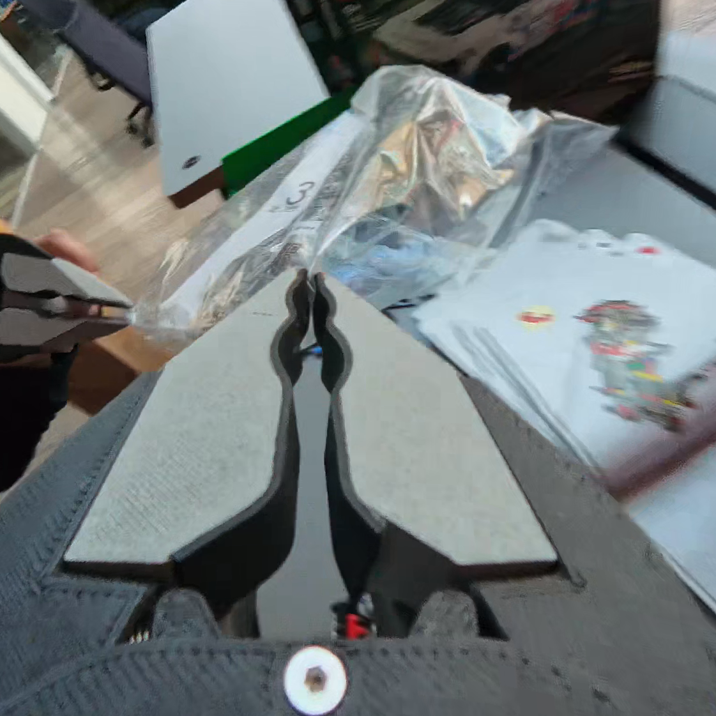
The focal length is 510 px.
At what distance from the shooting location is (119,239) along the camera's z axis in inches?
100.96

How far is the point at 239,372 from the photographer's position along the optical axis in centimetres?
9.5

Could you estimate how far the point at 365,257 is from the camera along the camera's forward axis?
236 mm

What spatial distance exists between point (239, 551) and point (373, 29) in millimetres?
794

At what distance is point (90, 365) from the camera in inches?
44.53

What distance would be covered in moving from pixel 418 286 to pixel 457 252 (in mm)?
63

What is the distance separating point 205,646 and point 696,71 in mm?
830

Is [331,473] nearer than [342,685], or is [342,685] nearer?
[342,685]

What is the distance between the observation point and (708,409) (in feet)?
1.376

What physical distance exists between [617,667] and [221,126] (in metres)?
1.054

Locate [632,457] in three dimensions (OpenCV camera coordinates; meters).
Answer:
(0.207, 0.073, 0.423)

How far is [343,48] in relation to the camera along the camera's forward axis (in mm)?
728

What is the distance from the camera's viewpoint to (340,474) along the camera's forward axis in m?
0.078

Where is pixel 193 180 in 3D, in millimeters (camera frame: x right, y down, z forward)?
(-294, -315, 858)

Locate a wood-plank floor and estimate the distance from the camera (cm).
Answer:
(72, 172), 348.7 cm

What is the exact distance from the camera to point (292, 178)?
0.617 ft
